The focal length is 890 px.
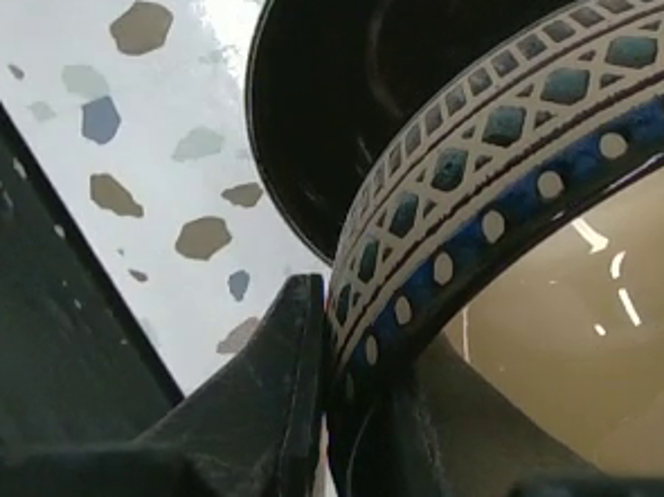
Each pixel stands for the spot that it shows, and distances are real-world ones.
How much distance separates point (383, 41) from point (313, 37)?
31 millimetres

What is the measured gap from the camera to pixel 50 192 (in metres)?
0.280

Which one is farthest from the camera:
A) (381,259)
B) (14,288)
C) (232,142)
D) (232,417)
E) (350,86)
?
(14,288)

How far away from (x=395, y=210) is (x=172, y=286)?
0.662ft

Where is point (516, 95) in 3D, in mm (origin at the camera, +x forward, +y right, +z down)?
(98, 21, -17)

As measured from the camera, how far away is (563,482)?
0.034 metres

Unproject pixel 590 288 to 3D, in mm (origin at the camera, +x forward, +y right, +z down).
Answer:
(173, 51, 8)

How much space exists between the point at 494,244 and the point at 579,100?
1.8 cm

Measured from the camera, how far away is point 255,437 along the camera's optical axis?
7.8 cm

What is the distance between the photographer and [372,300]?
103 millimetres

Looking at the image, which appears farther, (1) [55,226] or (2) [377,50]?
(1) [55,226]

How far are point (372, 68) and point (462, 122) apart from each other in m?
0.143

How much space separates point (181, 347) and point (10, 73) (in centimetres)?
10.8

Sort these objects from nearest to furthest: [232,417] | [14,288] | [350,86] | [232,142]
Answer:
[232,417] < [350,86] < [232,142] < [14,288]

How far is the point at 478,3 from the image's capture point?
0.233 meters

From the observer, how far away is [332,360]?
108 mm

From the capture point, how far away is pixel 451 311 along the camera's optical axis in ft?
0.311

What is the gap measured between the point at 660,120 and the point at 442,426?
0.119 ft

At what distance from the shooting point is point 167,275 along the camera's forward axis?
0.295 meters

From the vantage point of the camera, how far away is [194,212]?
283 millimetres

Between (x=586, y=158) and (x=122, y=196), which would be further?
(x=122, y=196)

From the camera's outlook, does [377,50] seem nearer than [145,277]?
Yes

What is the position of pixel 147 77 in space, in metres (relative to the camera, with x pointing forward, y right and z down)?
(0.261, -0.054, -0.051)
